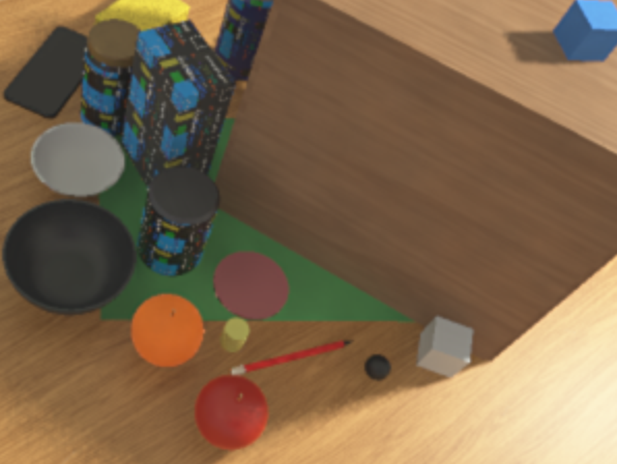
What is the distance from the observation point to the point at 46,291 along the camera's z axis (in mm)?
783

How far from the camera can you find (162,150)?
2.715ft

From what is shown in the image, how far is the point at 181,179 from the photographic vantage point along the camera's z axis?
2.567ft

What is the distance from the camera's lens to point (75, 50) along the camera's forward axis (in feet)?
3.200

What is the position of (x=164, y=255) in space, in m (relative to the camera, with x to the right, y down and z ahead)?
(-0.152, 0.025, 0.805)

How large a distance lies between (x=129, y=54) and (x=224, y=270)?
0.259 meters

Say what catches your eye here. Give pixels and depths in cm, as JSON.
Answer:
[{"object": "coaster", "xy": [251, 284], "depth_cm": 86.3}, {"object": "cube", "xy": [444, 346], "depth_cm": 84.8}, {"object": "jar", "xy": [247, 15], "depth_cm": 94.5}]

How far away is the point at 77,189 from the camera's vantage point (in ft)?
2.834

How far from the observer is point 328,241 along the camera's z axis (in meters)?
0.872

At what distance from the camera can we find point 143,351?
74.3 centimetres

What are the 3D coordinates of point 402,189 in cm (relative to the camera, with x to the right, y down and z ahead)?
(8.9, -4.1, 77.1)

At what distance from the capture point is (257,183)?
852 millimetres
